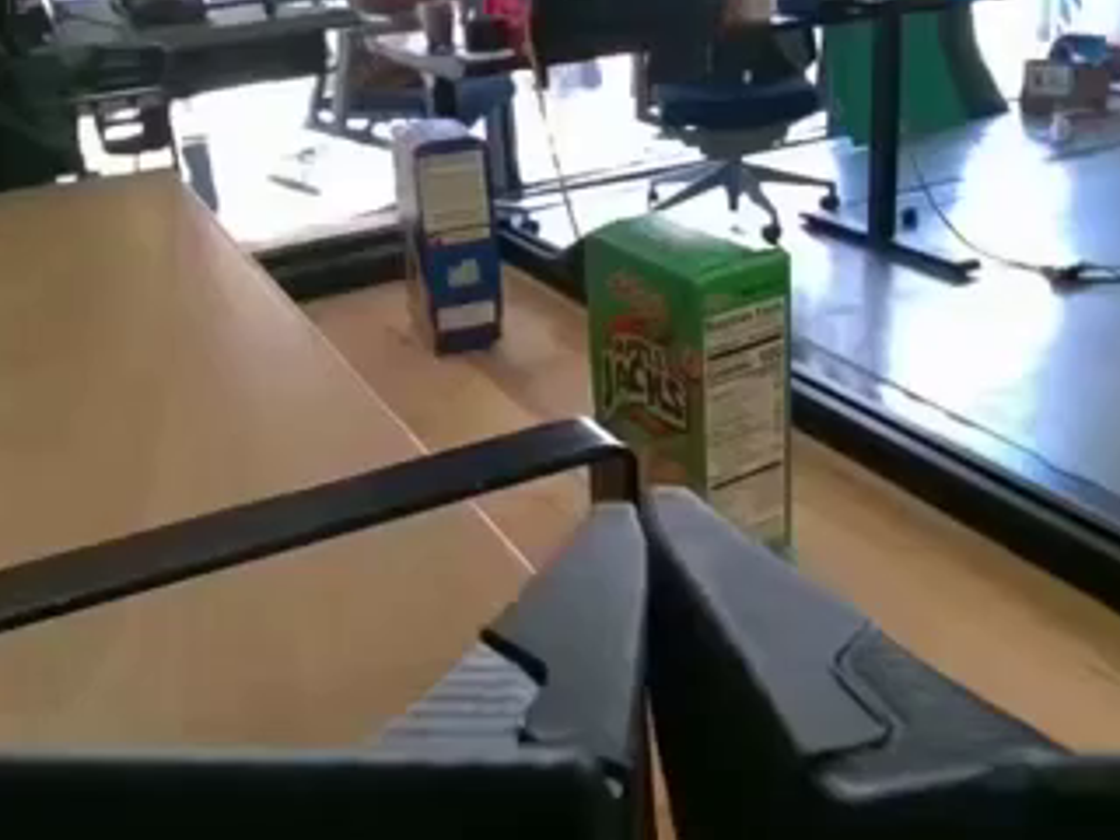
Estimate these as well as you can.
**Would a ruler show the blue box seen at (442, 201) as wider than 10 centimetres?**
Nope

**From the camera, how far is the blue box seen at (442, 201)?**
That's 64.4 centimetres.

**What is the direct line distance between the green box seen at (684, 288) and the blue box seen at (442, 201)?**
28.3 centimetres or so.

